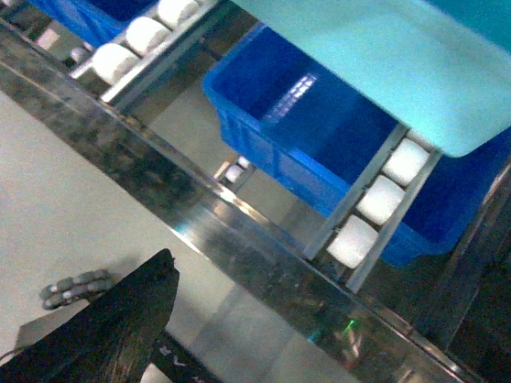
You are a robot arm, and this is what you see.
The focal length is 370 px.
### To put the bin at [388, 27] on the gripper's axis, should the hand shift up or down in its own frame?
Up.

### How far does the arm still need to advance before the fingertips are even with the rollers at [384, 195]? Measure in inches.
Roughly 5.5 inches.

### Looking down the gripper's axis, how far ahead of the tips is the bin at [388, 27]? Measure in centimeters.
Roughly 14.5 centimeters.

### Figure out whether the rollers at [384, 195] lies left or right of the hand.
Right.

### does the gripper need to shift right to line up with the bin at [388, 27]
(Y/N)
Y.

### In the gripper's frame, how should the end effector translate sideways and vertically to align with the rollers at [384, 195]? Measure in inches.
Right by 2.0 inches, then down by 2.7 inches.

